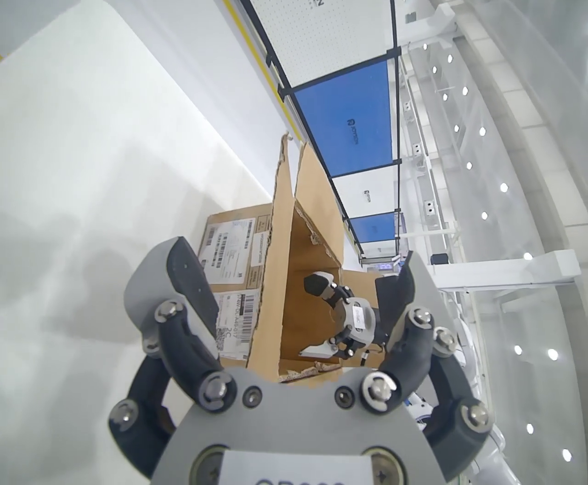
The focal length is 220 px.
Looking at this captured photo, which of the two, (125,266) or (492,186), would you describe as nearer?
(125,266)

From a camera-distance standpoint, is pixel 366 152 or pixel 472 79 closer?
pixel 366 152

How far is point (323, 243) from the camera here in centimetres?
44.2

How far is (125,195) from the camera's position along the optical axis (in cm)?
25.2

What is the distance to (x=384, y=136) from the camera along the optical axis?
2.64 metres

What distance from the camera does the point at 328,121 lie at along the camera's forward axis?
8.280 ft

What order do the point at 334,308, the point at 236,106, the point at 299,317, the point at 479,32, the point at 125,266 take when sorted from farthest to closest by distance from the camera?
the point at 479,32
the point at 236,106
the point at 299,317
the point at 334,308
the point at 125,266

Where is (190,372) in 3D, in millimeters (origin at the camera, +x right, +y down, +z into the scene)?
(-32, 38, 62)

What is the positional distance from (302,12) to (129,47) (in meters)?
2.08

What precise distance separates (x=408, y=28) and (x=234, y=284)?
712.6 centimetres

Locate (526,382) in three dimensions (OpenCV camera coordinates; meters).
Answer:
(4.712, 2.928, 4.060)

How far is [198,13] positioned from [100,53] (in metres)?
1.59

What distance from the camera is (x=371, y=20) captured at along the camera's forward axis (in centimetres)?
162.4

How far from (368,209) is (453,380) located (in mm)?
4242

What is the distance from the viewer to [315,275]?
0.36 meters

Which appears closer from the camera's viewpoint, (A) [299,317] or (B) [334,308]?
(B) [334,308]

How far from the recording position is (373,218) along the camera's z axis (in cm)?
421.6

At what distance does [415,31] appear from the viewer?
15.456ft

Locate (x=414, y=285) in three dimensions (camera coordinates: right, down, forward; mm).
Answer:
(51, 19, 96)

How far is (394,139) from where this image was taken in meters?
2.70

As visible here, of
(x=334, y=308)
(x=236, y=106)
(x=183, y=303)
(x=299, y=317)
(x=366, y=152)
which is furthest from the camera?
(x=366, y=152)

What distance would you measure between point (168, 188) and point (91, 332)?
0.20 meters

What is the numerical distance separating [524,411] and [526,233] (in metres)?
3.72
